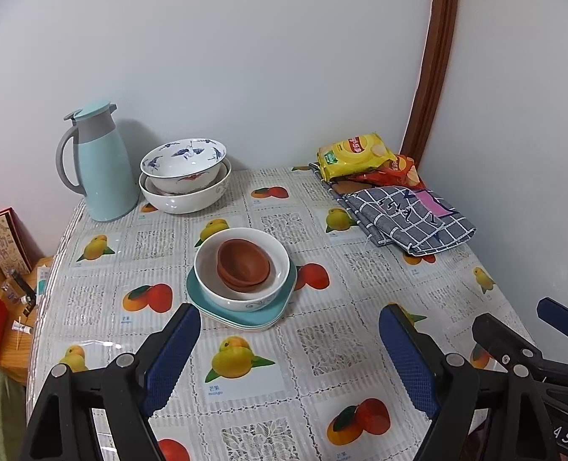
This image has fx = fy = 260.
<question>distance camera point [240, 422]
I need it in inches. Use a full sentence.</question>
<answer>The distance from the camera to point [240, 422] is 9.1 in.</answer>
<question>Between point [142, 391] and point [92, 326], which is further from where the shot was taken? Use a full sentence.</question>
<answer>Of point [92, 326] and point [142, 391], the more remote from the camera is point [92, 326].</answer>
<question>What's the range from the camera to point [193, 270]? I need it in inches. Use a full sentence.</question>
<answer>The camera is separated from point [193, 270] by 13.4 in.</answer>
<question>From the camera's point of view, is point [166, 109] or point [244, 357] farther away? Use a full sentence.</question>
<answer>In terms of distance to the camera, between point [244, 357] and point [166, 109] the larger belongs to point [166, 109].</answer>
